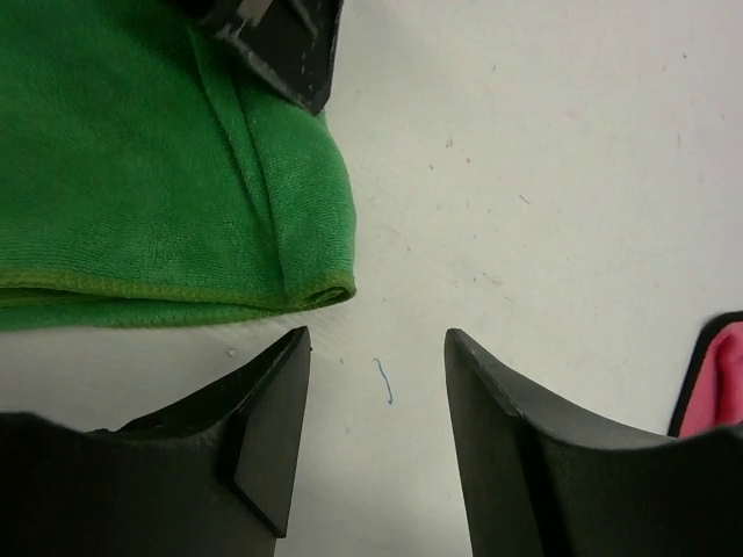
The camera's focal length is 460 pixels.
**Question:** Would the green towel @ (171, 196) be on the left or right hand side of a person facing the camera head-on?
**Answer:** Right.

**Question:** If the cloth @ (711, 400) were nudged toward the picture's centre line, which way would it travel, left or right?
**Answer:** Left.

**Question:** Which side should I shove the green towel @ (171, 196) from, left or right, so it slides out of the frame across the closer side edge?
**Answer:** Right.

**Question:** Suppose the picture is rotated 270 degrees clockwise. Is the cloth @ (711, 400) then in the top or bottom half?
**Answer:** Top.

